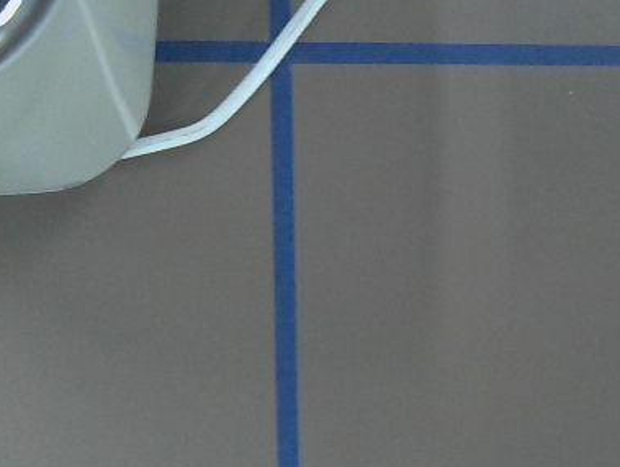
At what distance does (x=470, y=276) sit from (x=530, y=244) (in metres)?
0.033

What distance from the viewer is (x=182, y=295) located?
1.116ft

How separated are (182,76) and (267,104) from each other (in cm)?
3.9

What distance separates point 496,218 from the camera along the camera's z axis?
35.6 cm

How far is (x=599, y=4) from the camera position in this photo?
367mm

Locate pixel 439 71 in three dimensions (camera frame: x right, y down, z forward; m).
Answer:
(0.061, -0.076, 0.358)

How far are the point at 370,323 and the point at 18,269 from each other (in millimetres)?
156

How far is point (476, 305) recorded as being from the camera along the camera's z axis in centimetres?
35.3

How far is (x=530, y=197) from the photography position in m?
0.358

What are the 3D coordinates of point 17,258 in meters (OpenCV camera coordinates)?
(-0.126, 0.011, 0.335)

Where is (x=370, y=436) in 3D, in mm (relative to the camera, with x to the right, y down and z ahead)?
(28, 94, 345)

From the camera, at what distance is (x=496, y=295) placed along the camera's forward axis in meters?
0.354

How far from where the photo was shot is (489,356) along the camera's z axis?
352mm

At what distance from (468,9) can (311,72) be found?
8.2 cm

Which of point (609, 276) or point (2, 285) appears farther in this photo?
point (609, 276)

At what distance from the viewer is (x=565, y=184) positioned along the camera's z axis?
360 millimetres

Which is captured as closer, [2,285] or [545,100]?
[2,285]

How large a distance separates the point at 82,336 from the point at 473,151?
19.6cm

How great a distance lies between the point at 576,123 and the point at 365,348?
14.8 cm

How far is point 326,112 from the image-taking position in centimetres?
35.2
